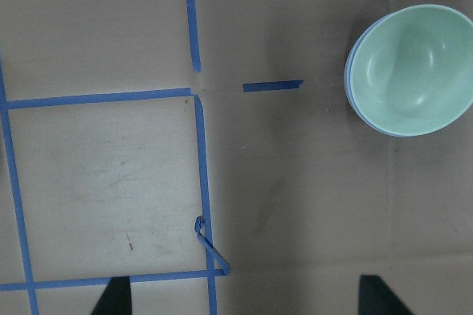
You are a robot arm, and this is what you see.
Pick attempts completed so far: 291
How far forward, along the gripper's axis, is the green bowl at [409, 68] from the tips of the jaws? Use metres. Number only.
0.292
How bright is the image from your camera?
Fairly dim, with soft shadows.
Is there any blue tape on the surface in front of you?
Yes, several strips.
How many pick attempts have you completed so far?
I have completed 291 pick attempts so far.
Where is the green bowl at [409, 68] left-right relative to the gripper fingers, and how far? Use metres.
right 0.213
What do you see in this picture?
A pale green bowl sits on a grey surface marked with strips of blue tape, with two dark, blurry shapes at the bottom edge.
